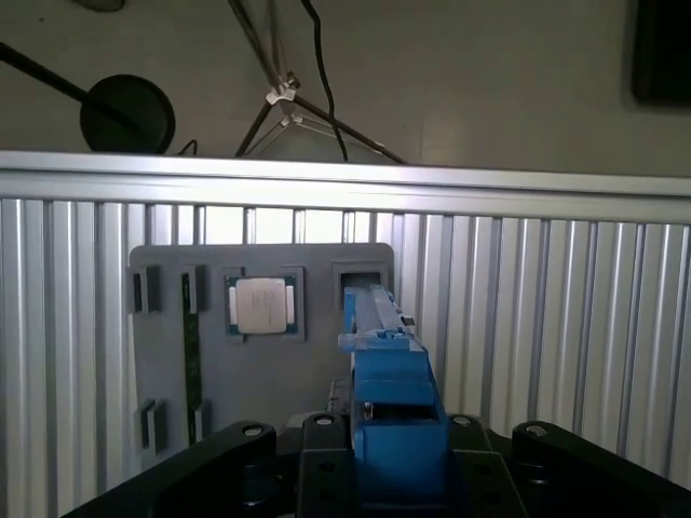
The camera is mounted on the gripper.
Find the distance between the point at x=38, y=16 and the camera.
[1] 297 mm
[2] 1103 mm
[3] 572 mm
[2] 1103 mm

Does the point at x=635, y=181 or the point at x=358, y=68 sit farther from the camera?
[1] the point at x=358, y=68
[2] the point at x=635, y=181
[1] the point at x=358, y=68

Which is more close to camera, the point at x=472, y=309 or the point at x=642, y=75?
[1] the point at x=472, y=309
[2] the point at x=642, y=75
[1] the point at x=472, y=309

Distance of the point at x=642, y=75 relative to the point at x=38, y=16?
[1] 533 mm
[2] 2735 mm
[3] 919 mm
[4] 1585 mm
[4] 1585 mm

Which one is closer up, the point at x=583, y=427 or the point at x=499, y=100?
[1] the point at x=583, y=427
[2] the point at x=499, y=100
[1] the point at x=583, y=427

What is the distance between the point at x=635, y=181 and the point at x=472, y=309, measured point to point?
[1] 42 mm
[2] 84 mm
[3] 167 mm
[3] 167 mm

